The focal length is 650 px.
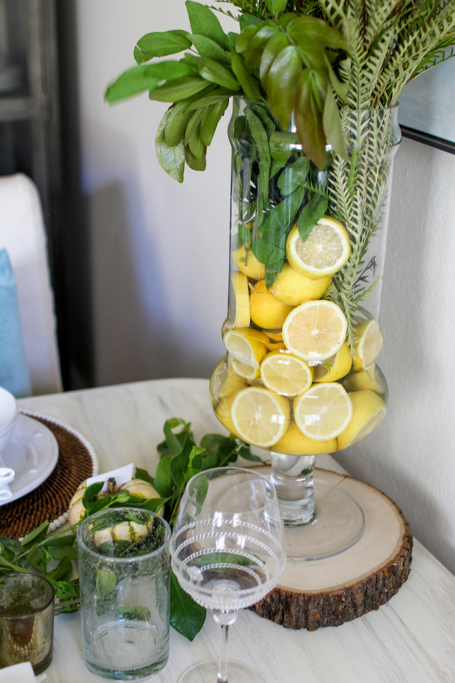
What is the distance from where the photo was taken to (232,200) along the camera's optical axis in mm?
641

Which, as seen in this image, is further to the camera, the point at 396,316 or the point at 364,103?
the point at 396,316

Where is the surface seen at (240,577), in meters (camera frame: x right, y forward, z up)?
(0.01, 0.54, -0.20)

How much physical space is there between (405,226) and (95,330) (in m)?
1.49

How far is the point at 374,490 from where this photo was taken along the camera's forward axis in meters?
0.79

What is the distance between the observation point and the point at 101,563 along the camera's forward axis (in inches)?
20.6

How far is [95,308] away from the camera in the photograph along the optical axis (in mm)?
2084

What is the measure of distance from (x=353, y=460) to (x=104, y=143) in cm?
122

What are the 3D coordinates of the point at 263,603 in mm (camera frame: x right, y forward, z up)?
(35, 629, -254)

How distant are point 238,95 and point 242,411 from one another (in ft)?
0.97

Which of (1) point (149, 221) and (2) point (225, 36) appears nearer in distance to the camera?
(2) point (225, 36)

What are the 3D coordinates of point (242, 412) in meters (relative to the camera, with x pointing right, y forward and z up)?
(0.02, 0.65, -0.07)

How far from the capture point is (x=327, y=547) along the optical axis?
685mm

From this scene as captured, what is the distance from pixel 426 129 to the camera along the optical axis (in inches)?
26.9

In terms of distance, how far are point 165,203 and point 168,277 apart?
6.8 inches

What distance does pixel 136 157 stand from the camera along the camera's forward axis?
1603 mm

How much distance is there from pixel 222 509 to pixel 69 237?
179 centimetres

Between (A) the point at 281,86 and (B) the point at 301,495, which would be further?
(B) the point at 301,495

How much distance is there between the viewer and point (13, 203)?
50.4 inches

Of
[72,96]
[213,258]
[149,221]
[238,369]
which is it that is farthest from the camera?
[72,96]

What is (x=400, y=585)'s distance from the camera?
672mm

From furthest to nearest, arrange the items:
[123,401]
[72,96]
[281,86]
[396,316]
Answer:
1. [72,96]
2. [123,401]
3. [396,316]
4. [281,86]

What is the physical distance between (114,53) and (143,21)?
8.7 inches
